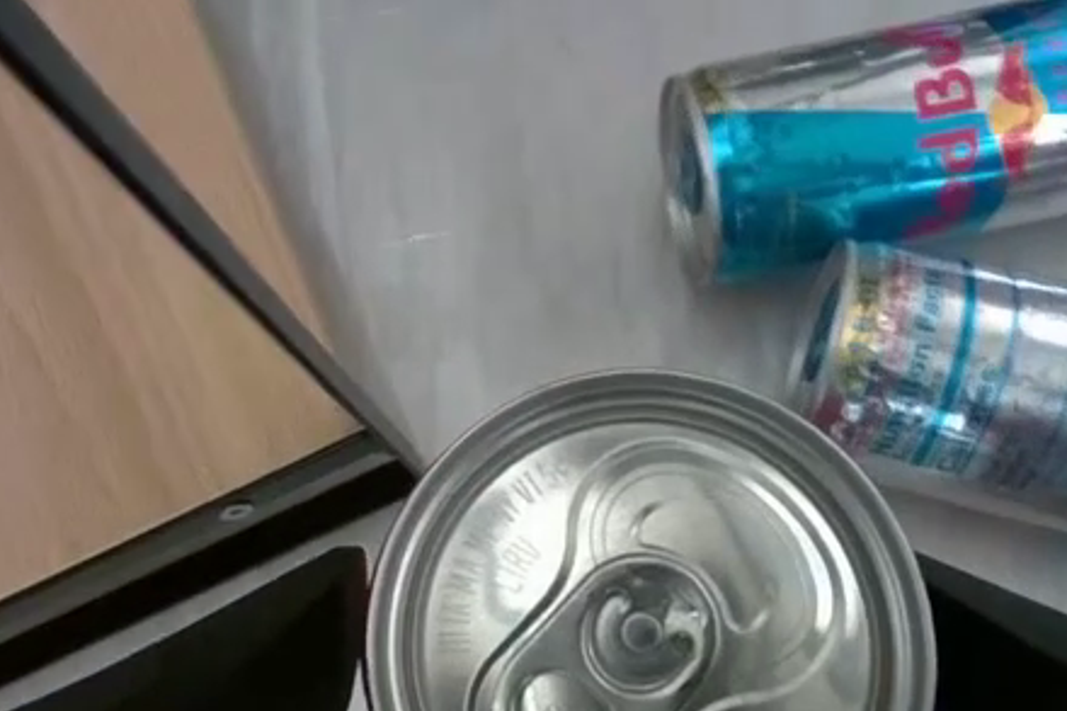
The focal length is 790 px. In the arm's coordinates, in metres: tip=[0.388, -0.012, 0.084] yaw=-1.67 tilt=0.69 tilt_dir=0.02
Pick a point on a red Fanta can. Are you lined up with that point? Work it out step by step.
Red Fanta can: at (646, 641)
Where the gripper would land if lowered straight down: (608, 580)
Offset right in the image ≈ 0.004 m
Offset up in the image ≈ -0.012 m
Image right, in the arm's axes = (cos(yaw), sin(yaw)) = (cos(-1.67), sin(-1.67)) = (-0.099, -0.995)
Image up, in the arm's axes = (-sin(yaw), cos(yaw)) = (0.995, -0.099)
Move = offset right × image right + offset up × image up = 0.004 × (-0.099, -0.995) + (-0.012) × (0.995, -0.099) = (-0.012, -0.003) m
Goal = tip + move = (0.388, -0.012) + (-0.012, -0.003) = (0.376, -0.015) m
Distance to move = √((-0.012)² + (-0.003)²) = 0.012 m
Lined up (within 0.02 m)? 0.012 < 0.02, so yes
